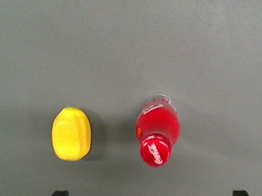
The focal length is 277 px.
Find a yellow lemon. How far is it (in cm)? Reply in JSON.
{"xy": [71, 134], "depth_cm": 37.6}
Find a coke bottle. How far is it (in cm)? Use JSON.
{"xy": [158, 132], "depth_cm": 25.4}
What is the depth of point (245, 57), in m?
0.401
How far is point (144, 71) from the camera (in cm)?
40.3
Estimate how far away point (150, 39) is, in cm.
39.6
